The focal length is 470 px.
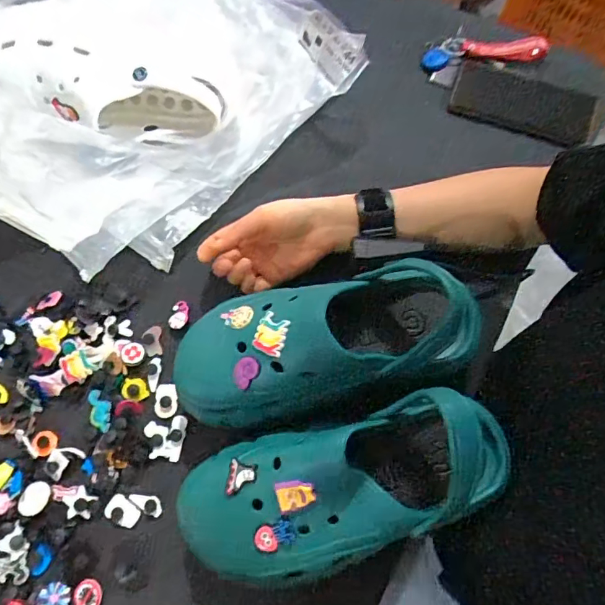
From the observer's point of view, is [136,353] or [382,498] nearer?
[382,498]

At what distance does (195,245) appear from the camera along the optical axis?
497mm

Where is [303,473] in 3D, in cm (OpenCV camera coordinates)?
(0.1, 12.4, 33.9)

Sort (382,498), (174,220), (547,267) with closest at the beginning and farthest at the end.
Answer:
(382,498), (174,220), (547,267)

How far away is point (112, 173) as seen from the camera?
443 mm

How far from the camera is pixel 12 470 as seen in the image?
42.5 cm

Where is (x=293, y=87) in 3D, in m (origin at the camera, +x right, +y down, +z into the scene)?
(-0.010, -0.242, 0.524)

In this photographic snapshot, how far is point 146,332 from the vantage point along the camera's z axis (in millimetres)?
473

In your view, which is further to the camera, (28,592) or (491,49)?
(491,49)

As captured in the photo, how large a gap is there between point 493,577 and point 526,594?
0.035m

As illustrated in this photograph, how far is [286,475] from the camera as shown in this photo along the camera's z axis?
340 mm

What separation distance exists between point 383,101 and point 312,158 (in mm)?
102

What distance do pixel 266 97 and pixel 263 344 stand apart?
336 mm

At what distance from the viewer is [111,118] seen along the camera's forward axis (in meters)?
0.519

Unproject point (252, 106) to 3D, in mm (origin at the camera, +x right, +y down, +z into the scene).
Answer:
(-58, -228, 543)

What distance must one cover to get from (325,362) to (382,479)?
11.0 cm

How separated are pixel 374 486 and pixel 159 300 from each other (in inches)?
11.16

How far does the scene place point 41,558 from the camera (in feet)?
1.341

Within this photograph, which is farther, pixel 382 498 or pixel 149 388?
pixel 149 388

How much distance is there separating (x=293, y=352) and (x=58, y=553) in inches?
10.95

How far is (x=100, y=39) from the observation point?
1.532 feet

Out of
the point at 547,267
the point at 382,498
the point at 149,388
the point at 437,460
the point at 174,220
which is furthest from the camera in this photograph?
the point at 547,267

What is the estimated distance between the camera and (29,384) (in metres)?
0.447
